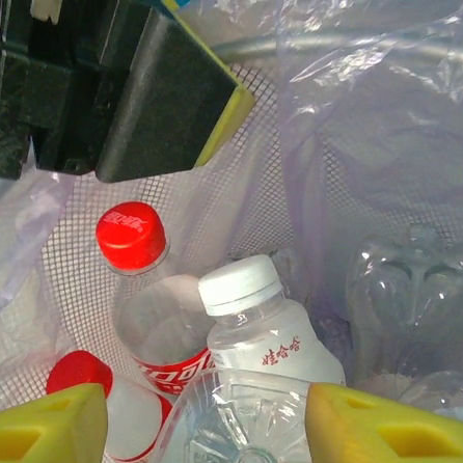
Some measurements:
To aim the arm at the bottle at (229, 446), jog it 1.2 cm to the right and 8.8 cm down.
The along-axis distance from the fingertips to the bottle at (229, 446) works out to 5.8 cm.
